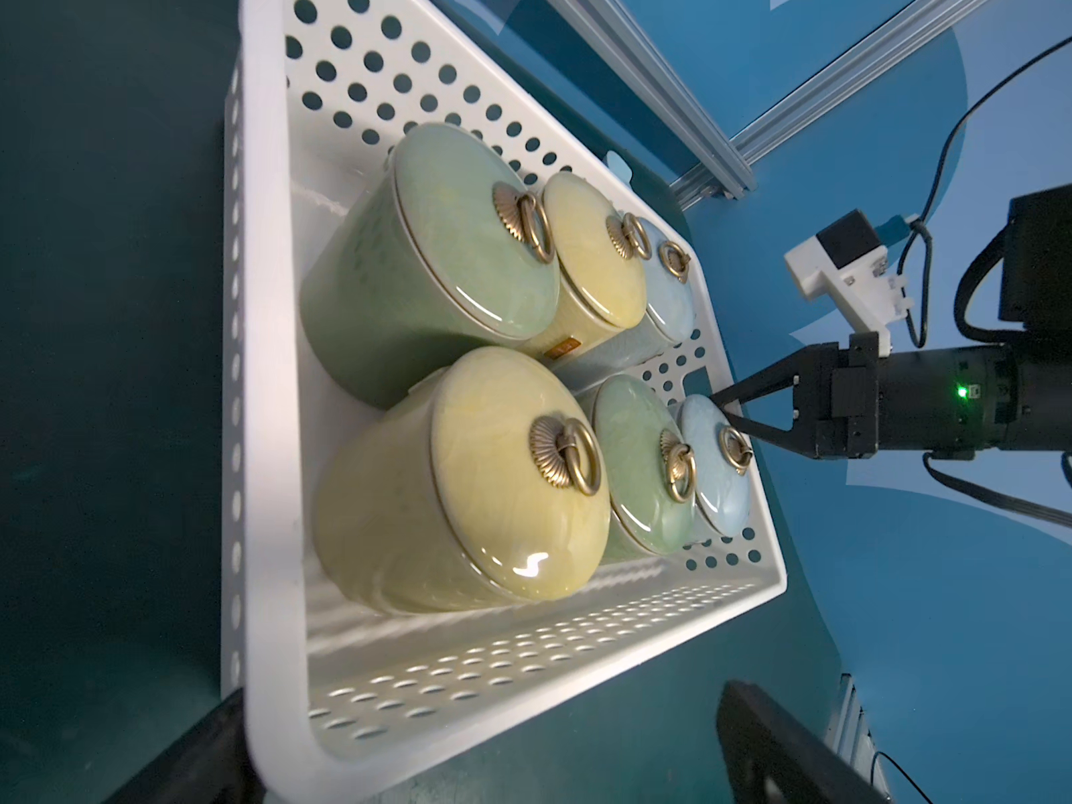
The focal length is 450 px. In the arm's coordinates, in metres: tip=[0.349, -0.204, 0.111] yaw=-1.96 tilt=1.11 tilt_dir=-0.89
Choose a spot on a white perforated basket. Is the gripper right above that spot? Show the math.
White perforated basket: pixel (372, 693)
Where the gripper would land: (332, 682)
Gap right in the picture ≈ 0.009 m
Gap up in the picture ≈ -0.003 m
Picture right, in the arm's axes = (cos(yaw), sin(yaw)) = (cos(-1.96), sin(-1.96)) = (-0.379, -0.925)
Picture up, in the arm's axes = (-sin(yaw), cos(yaw)) = (0.925, -0.379)
Move = gap right × picture right + gap up × picture up = 0.009 × (-0.379, -0.925) + (-0.003) × (0.925, -0.379) = (-0.006, -0.007) m
Goal = tip + move = (0.349, -0.204) + (-0.006, -0.007) = (0.343, -0.211) m
Distance to move = √((-0.006)² + (-0.007)²) = 0.009 m
Lined up (within 0.02 m)? 0.009 < 0.02, so yes
